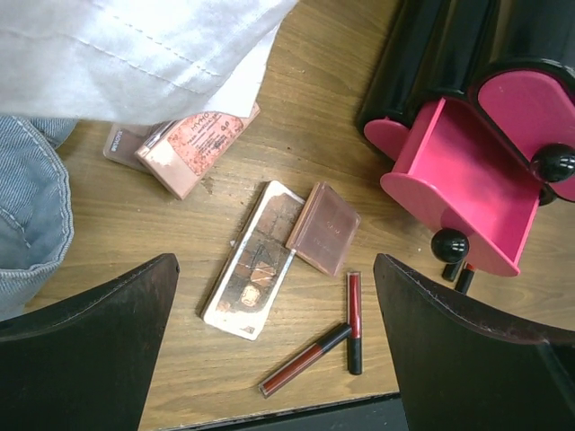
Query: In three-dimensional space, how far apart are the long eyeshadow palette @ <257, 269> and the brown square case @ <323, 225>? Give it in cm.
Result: about 7.3 centimeters
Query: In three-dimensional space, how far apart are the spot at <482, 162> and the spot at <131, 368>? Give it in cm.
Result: about 35.8 centimeters
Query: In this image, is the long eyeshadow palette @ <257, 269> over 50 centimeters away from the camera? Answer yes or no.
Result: no
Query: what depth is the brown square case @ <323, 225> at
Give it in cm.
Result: about 31.9 centimeters
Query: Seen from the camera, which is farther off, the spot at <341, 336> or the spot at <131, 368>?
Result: the spot at <341, 336>
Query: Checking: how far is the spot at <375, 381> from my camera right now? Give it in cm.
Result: about 37.8 centimeters
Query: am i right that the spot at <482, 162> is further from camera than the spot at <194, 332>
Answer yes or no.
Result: yes
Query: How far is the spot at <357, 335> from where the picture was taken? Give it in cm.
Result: about 34.9 centimeters
